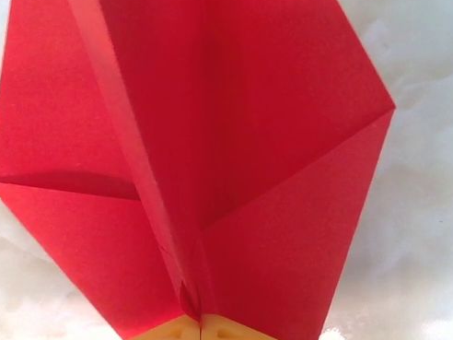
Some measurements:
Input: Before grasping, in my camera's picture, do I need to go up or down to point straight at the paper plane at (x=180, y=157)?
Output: Up
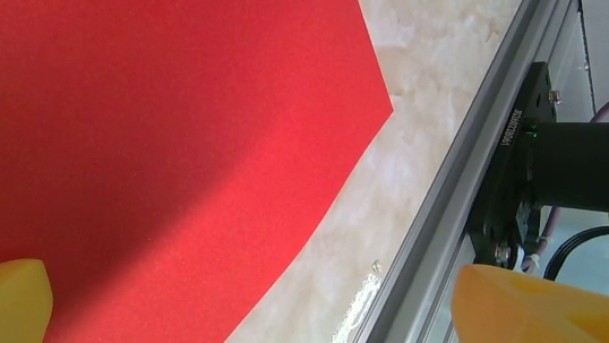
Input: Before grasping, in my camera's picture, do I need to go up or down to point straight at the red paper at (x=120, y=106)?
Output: Up
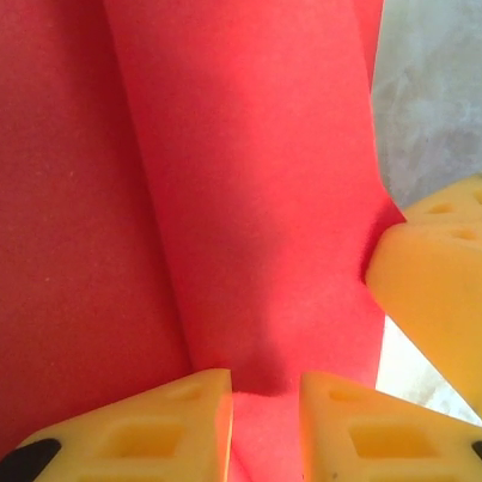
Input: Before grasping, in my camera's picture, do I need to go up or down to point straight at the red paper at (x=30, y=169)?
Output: Up
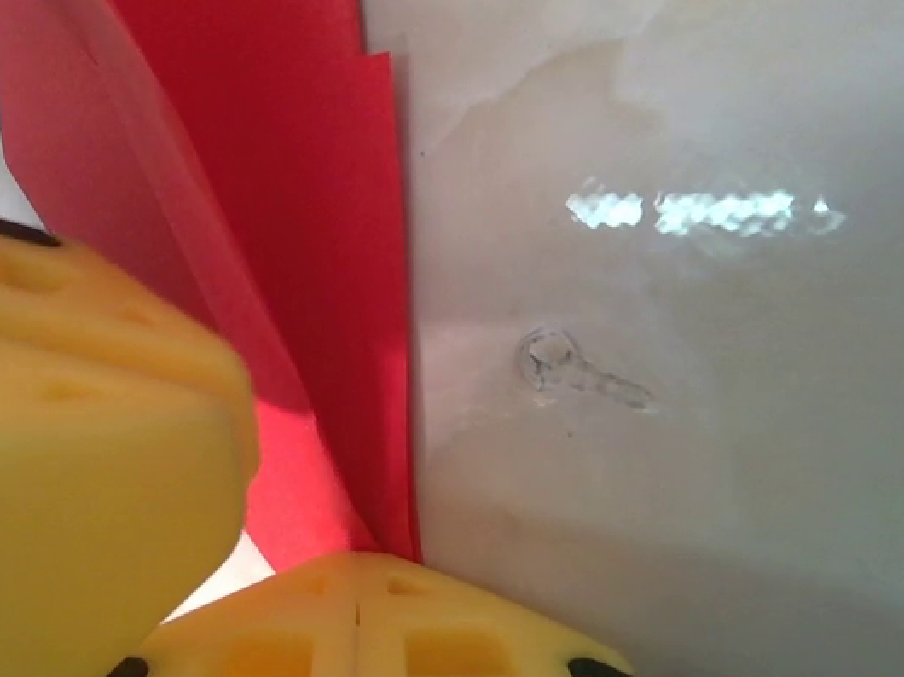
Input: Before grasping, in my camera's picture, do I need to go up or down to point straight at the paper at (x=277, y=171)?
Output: Up
